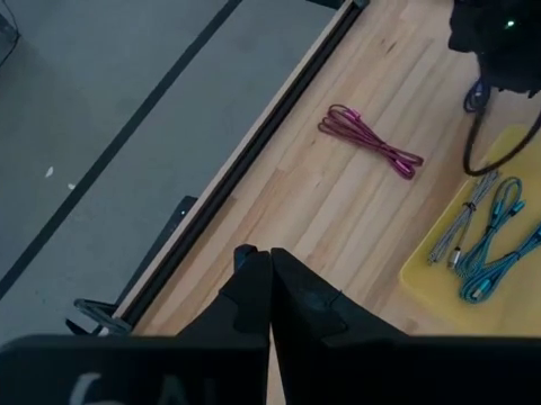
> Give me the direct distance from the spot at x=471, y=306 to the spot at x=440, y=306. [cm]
approximately 3.6 cm
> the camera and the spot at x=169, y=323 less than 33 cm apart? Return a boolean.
false
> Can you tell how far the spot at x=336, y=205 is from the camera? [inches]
approximately 21.4 in
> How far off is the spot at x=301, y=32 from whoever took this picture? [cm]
approximately 174.8 cm
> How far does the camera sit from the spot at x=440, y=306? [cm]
approximately 47.0 cm
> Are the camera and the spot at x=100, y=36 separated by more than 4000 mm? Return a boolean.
false
